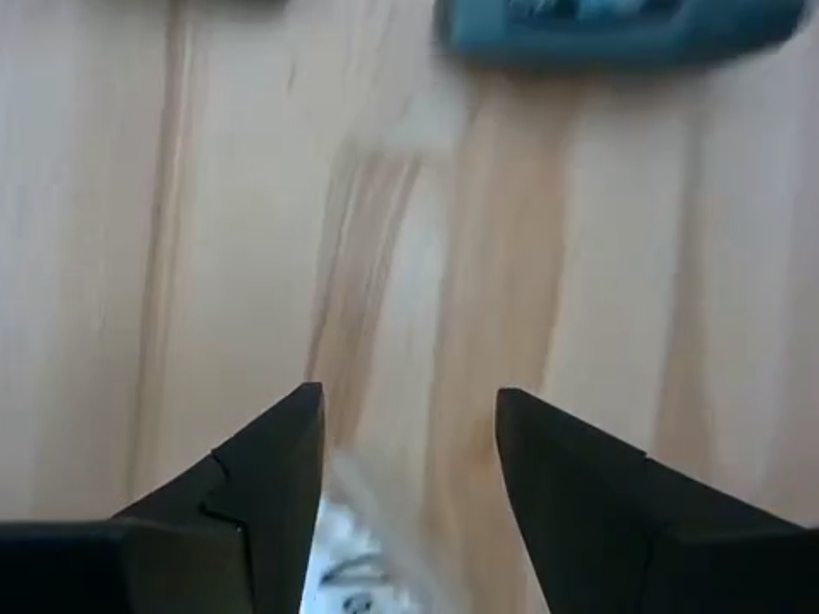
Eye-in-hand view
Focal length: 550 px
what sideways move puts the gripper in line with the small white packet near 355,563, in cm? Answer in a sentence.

The side-to-side move that centers the gripper on the small white packet near 355,563 is 1.2 cm left.

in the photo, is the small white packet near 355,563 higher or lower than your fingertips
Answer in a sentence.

In the photo, the small white packet near 355,563 appears lower than the fingertips.

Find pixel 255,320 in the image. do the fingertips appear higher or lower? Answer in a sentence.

In the image, the fingertips appear lower than pixel 255,320.

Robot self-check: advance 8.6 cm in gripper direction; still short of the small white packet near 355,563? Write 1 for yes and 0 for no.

0

